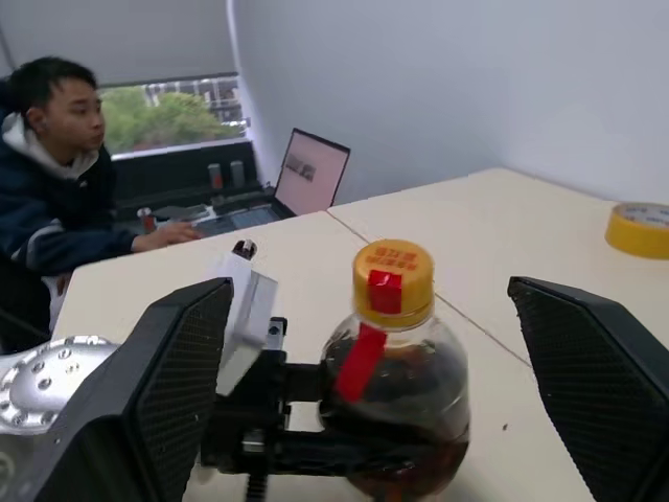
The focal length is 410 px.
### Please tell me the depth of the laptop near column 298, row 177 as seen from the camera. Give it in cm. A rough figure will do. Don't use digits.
One hundred three centimetres

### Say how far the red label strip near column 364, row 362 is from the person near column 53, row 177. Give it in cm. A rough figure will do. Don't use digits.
One hundred six centimetres

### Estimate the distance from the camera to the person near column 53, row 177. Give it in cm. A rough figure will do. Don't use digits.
Ninety-six centimetres

